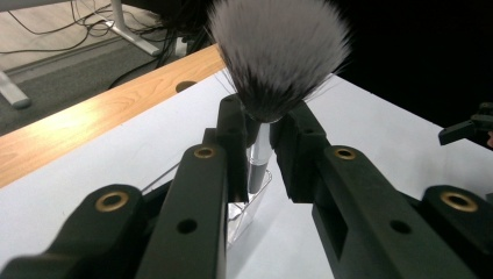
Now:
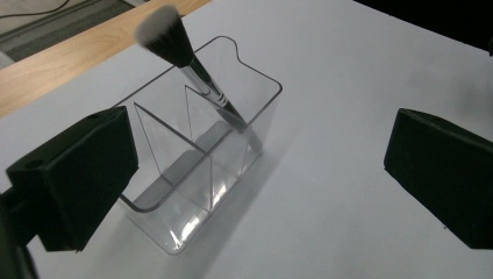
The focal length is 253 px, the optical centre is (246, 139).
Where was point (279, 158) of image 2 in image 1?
[265, 226]
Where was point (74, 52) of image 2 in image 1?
[94, 112]
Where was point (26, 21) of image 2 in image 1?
[41, 56]
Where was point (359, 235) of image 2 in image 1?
out of view
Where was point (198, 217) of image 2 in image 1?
out of view
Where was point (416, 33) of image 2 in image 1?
[391, 112]
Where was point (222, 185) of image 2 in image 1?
hidden
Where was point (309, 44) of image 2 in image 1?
hidden
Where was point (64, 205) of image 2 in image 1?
on the gripper
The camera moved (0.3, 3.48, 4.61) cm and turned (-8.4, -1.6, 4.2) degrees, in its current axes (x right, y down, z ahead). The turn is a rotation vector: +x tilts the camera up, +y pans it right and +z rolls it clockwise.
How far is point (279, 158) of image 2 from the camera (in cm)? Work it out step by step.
Same point in image 1: (265, 226)
Lens distortion: small
Without the rotation = (265, 226) rotated by (8.4, 1.6, -4.2) degrees = (276, 185)
Shift in y = 185 - 158 = 27 px
Pixels from centre = 185 - 139 = 46 px
Depth = (focal length * move down - pixels from centre * move ahead) / shift = (253 * 3.48 - 46 * 4.61) / 27 = (880.44 - 212.06) / 27 = 668.38 / 27 = 24.8 cm
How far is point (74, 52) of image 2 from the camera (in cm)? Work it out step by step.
Same point in image 1: (94, 112)
Lens distortion: small
Without the rotation = (94, 112) rotated by (8.4, 1.6, -4.2) degrees = (97, 86)
Shift in y = 86 - 52 = 34 px
Pixels from centre = 86 - 139 = -53 px
Depth = (focal length * move down - pixels from centre * move ahead) / shift = (253 * 3.48 - (-53) * 4.61) / 34 = (880.44 - (-244.33)) / 34 = 1124.77 / 34 = 33.1 cm
